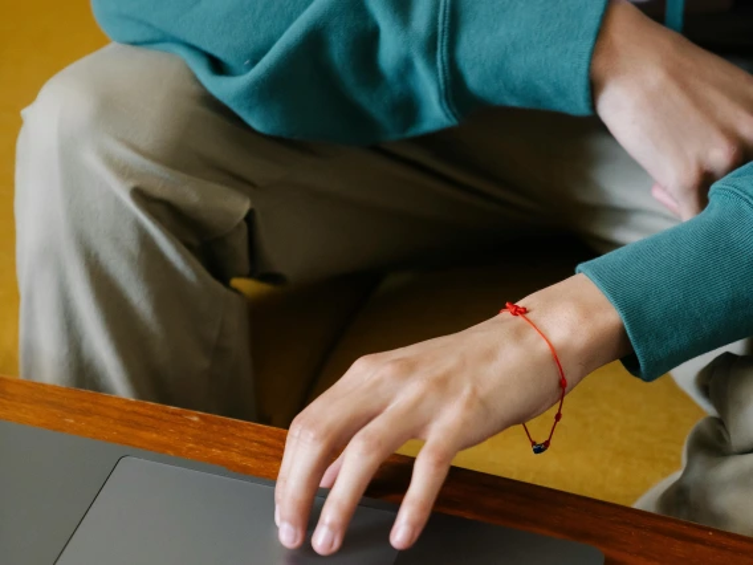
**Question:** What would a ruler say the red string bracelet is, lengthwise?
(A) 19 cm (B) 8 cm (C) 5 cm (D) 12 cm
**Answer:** B

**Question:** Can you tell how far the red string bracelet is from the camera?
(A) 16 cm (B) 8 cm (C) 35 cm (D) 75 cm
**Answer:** D

